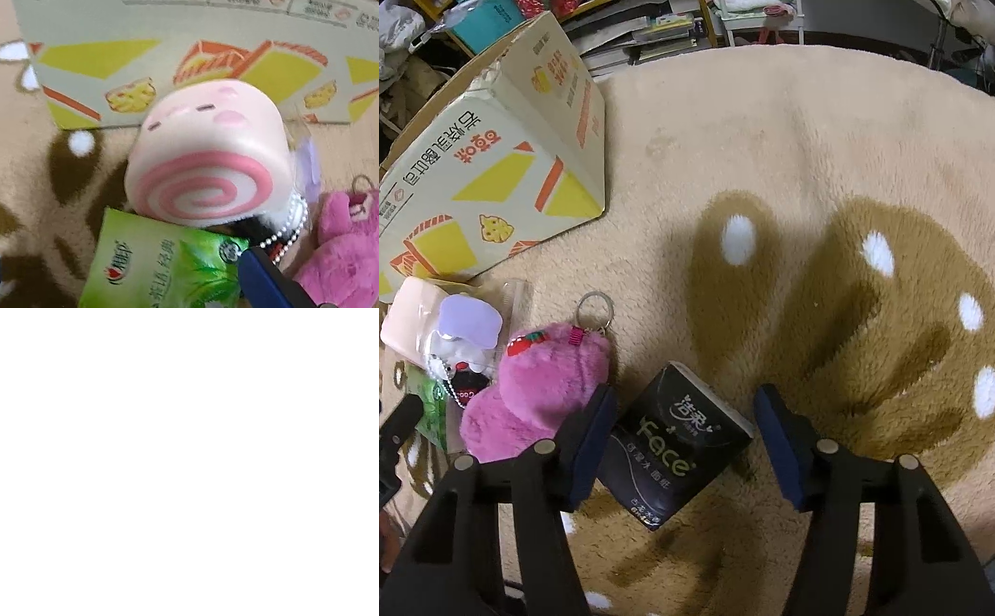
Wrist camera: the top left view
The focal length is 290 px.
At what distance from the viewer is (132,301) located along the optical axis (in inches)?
4.50

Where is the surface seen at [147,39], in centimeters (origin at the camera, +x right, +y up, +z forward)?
(-1.7, 5.2, 12.5)

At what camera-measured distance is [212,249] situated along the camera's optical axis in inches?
5.27

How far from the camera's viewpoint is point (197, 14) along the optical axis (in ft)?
0.386

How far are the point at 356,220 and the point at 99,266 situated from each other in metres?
0.150

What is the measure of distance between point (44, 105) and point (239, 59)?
0.432ft

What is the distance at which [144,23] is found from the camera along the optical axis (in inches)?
4.59

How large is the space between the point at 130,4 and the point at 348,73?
0.142m

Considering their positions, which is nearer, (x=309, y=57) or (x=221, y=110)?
(x=221, y=110)

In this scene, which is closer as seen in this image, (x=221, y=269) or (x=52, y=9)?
(x=52, y=9)

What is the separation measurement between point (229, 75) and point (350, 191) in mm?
129

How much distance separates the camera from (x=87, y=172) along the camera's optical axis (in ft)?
0.544

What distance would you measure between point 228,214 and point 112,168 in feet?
0.254

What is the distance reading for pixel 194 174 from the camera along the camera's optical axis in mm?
118

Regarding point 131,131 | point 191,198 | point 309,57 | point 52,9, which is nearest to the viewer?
point 52,9

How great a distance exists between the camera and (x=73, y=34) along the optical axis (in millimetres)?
113

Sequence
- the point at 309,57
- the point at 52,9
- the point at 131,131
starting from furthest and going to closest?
1. the point at 131,131
2. the point at 309,57
3. the point at 52,9

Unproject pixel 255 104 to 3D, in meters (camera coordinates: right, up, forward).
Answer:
(0.030, 0.022, 0.129)

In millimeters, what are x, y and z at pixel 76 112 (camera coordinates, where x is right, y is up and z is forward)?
(-65, 25, 159)

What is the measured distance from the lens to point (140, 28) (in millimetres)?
118

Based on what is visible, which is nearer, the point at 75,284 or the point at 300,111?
the point at 75,284

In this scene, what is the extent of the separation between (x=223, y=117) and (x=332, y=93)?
4.47 inches

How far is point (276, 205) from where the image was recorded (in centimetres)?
12.9
